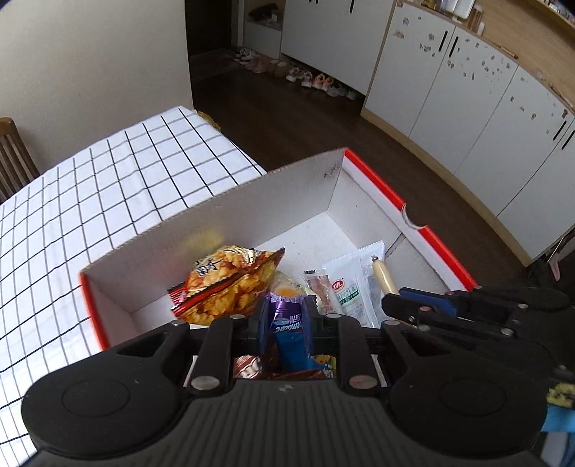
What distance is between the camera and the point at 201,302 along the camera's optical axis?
19.3 cm

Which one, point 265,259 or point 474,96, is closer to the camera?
point 265,259

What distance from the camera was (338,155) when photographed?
0.839 ft

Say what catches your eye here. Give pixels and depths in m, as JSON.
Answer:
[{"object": "orange crisp bag", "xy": [226, 284], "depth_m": 0.202}, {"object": "purple-and-blue wrapped snack", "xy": [288, 327], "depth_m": 0.146}, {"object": "tan sausage stick", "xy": [383, 280], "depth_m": 0.195}, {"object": "checked tablecloth", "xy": [108, 194], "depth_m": 0.324}]

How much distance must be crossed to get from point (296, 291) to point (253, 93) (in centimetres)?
197.9

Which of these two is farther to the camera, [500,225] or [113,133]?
[500,225]

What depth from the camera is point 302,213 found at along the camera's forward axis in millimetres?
307

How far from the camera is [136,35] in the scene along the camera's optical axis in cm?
66.9

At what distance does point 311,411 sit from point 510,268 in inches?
71.10

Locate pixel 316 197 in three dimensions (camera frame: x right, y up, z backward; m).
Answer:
(0.035, 0.048, -0.298)

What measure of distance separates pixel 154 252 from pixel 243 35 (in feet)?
9.405

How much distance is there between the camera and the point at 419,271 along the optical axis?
0.235 meters

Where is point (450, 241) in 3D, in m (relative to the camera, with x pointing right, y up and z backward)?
(0.886, -0.005, -1.252)

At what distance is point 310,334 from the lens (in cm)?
9.9

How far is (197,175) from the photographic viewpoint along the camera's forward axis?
0.354 meters

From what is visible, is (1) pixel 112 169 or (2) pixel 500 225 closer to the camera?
(1) pixel 112 169

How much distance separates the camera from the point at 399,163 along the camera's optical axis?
1525mm

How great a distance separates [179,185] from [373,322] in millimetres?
292
